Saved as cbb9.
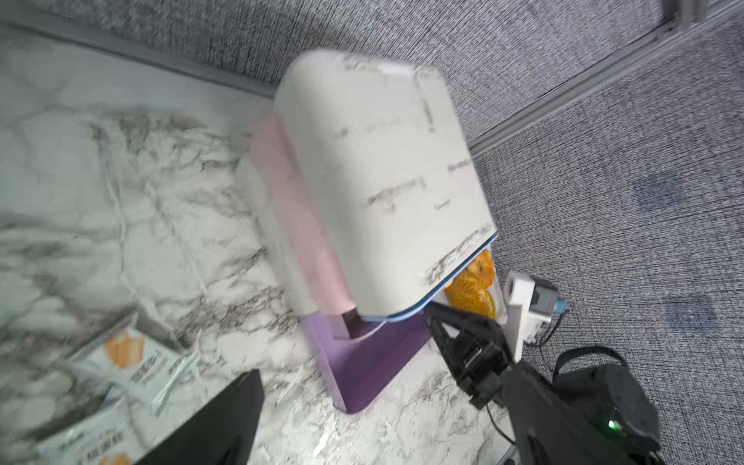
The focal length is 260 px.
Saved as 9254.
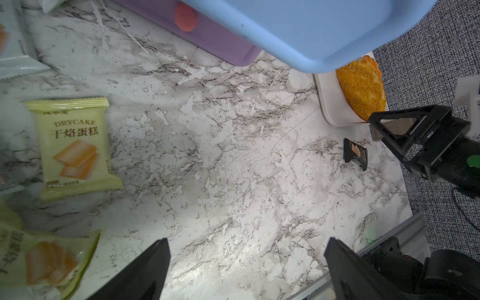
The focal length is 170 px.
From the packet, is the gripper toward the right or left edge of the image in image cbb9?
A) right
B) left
A)
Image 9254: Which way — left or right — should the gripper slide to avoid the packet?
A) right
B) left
A)
